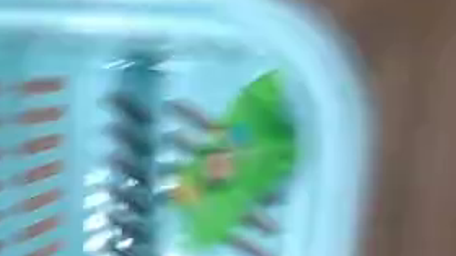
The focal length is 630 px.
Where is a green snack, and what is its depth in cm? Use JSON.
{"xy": [245, 162], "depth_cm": 39.0}
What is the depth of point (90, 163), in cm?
46.2
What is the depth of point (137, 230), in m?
0.46
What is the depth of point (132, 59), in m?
0.43
